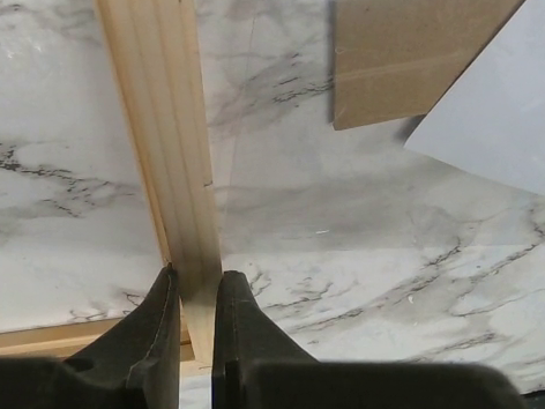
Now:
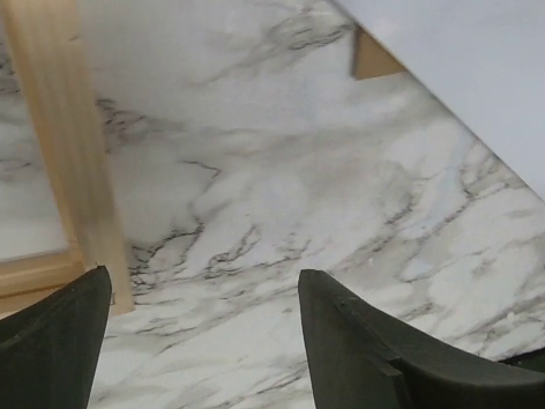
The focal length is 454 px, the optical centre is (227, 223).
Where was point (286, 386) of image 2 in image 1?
hidden
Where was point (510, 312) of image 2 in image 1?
out of view
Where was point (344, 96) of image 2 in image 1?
[357, 145]
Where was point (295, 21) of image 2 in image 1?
[276, 71]
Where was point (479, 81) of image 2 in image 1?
out of view
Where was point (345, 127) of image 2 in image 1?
[362, 176]
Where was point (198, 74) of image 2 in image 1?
hidden
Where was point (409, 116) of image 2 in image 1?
[450, 159]
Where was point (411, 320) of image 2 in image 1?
[467, 348]
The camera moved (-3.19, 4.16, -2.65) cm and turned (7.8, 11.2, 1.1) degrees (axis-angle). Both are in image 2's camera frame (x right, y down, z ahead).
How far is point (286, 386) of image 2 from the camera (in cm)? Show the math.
Same point in image 1: hidden, so can't triangulate
Estimated depth ~ 30.4 cm
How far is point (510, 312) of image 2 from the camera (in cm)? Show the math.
Same point in image 1: out of view, so can't triangulate
Estimated depth ~ 32.5 cm
